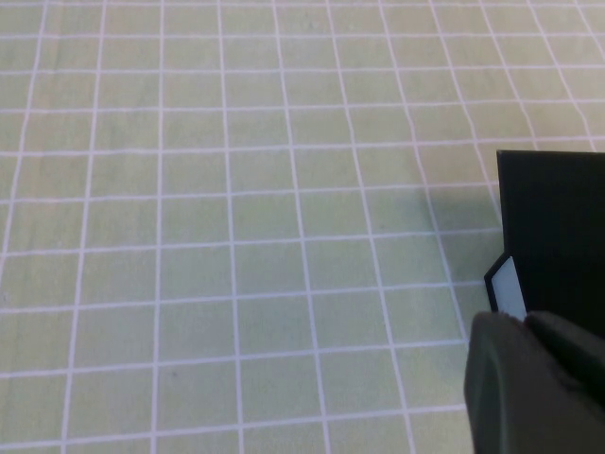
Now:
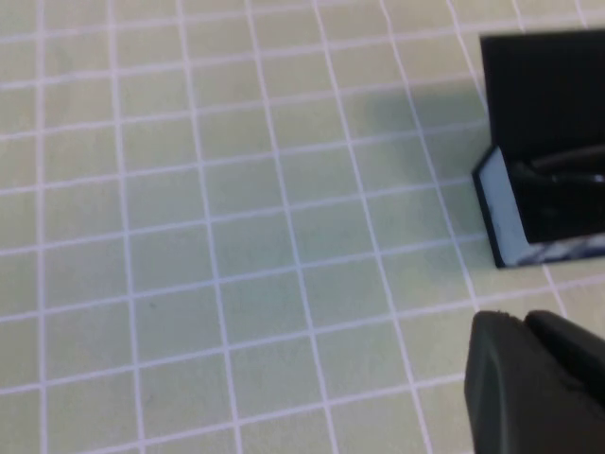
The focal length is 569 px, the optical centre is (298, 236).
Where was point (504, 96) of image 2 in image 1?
[518, 211]
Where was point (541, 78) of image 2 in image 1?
[553, 197]
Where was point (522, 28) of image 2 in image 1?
[536, 147]
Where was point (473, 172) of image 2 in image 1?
[485, 276]
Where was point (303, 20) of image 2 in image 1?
[336, 121]
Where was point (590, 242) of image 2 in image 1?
hidden
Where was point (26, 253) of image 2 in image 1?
[60, 312]
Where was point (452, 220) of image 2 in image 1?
[463, 320]
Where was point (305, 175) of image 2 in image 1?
[328, 262]
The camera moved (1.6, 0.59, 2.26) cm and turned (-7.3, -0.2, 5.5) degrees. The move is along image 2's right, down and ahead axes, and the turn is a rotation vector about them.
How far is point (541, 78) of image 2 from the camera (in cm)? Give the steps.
Same point in image 1: (553, 197)
Lens distortion: small
With the camera's turn undone = (553, 197) rotated by (7.3, 0.2, -5.5) degrees = (552, 98)
Shift in y = 98 − 78 = 20 px
Pixels from centre = 98 − 236 = -138 px
Depth = (focal length × move down − pixels from centre × move ahead) ÷ shift = (569 × 0.59 − (-138) × 2.26) ÷ 20 = (335.71 − (-311.88)) ÷ 20 = 647.59 ÷ 20 = 32.4 cm
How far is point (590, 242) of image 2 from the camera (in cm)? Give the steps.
Same point in image 1: hidden, so can't triangulate
Estimated depth ≈ 31.5 cm
